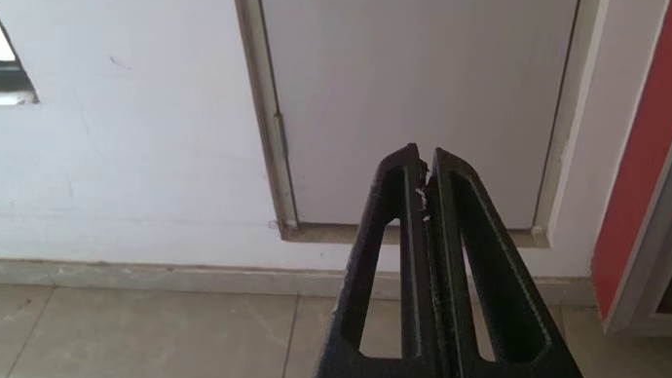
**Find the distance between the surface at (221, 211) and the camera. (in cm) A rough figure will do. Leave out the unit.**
133

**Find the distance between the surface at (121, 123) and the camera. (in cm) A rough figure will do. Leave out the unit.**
120

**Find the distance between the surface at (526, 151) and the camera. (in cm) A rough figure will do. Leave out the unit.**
117

